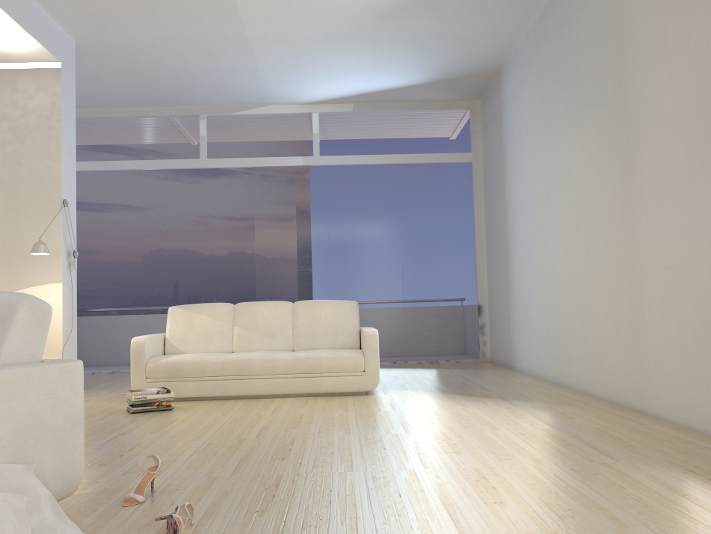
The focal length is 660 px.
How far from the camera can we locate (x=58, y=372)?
8.03 feet

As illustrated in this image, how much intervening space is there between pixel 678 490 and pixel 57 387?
2.40 metres

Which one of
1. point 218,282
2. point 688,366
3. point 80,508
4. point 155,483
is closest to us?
point 80,508

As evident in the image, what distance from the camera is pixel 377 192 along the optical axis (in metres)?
9.09

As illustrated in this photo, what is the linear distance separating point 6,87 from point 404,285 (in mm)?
5188

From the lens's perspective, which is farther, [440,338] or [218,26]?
[440,338]

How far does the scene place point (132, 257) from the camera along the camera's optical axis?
43.9 ft

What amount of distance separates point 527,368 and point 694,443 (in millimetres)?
3748

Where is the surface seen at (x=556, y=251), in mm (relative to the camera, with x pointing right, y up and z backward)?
(1853, 141, -6106)

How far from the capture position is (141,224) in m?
13.6

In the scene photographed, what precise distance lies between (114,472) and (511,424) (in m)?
2.34

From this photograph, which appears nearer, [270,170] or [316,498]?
[316,498]

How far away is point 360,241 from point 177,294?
20.7 ft

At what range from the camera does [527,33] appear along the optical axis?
270 inches

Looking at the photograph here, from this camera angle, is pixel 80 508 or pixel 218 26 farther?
pixel 218 26

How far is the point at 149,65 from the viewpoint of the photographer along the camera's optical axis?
7542 millimetres

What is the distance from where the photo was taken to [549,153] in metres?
6.23

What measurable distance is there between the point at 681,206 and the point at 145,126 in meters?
7.80

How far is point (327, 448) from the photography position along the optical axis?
3.58m

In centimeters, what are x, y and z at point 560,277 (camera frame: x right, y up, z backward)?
(186, -10, -602)

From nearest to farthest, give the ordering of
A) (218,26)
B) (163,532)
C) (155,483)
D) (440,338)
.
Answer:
(163,532), (155,483), (218,26), (440,338)

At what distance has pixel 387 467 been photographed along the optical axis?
3.11m

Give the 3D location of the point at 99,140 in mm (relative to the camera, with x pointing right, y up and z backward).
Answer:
(-3977, 1964, -10314)
